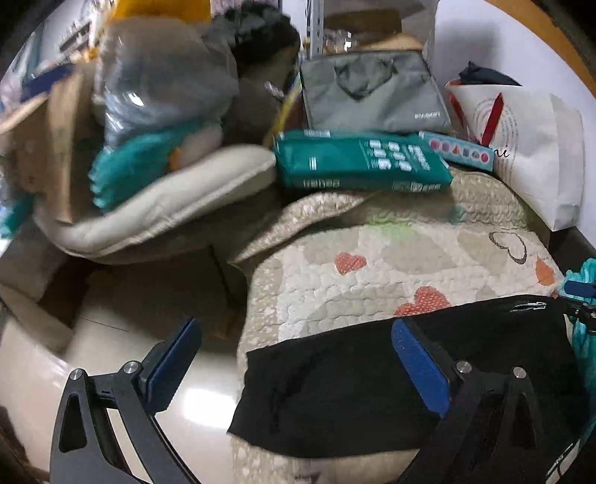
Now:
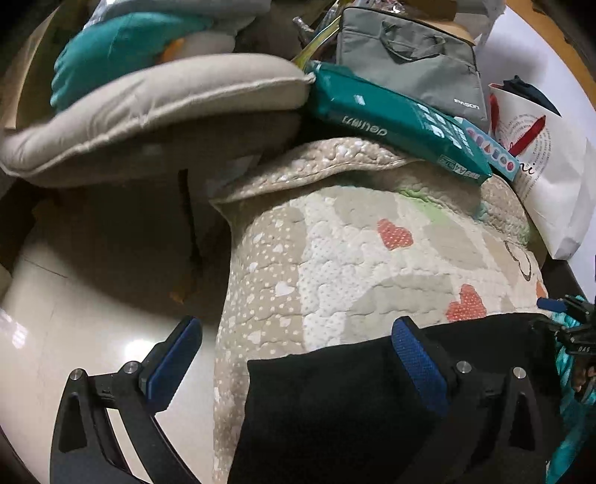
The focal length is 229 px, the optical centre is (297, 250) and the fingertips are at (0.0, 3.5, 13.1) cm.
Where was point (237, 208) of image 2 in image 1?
[248, 263]
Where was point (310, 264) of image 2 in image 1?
[283, 293]
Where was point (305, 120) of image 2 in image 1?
[279, 188]
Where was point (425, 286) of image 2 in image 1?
[373, 295]
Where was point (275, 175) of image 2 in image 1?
[261, 239]
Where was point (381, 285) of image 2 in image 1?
[332, 300]
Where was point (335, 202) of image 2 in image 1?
[305, 248]
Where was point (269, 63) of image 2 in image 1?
[241, 160]
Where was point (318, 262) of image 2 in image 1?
[289, 292]
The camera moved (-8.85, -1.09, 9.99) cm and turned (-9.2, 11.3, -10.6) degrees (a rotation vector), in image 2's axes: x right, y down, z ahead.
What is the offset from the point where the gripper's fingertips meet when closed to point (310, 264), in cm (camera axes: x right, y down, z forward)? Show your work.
Same point in image 1: (283, 293)
Lens distortion: small
Without the rotation = (283, 293) rotated by (9.2, -11.3, 10.6) degrees = (233, 249)
Disparity in x = 233 − 310 = -77 px
Pixels from centre = 233 − 297 = -64 px
Depth = (focal length × move right − pixels from centre × move ahead) ÷ disparity = (229 × (-8.85) − (-64) × 9.99) ÷ (-77) = (-2026.65 − (-639.36)) ÷ (-77) = -1387.29 ÷ (-77) = 18.0 cm
Right of the camera = (x − centre x) × depth ÷ focal length = (310 − 297) × 18.0 ÷ 229 = 1.0 cm
Down from the camera = (y − centre y) × depth ÷ focal length = (264 − 250) × 18.0 ÷ 229 = 1.1 cm
Offset = (right, down, depth) − fingertips = (1.0, 1.1, 18.0) − (0.0, 3.5, 13.1) = (1.0, -2.4, 4.9) cm
Would the fingertips close on that exact spot? no
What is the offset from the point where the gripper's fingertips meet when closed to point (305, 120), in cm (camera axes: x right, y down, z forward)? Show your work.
Same point in image 1: (279, 188)
Lens distortion: noticeable, but triangulation still works here
Without the rotation = (279, 188) rotated by (9.2, -11.3, 10.6) degrees = (246, 137)
Disparity in x = 246 − 305 = -59 px
Pixels from centre = 246 − 297 = -51 px
Depth = (focal length × move right − pixels from centre × move ahead) ÷ disparity = (229 × (-8.85) − (-51) × 9.99) ÷ (-59) = (-2026.65 − (-509.49)) ÷ (-59) = -1517.16 ÷ (-59) = 25.7 cm
Right of the camera ≈ 1.0 cm
Down from the camera ≈ -16.4 cm
Offset = (right, down, depth) − fingertips = (1.0, -16.4, 25.7) − (0.0, 3.5, 13.1) = (1.0, -19.9, 12.6) cm
Would the fingertips close on that exact spot? no
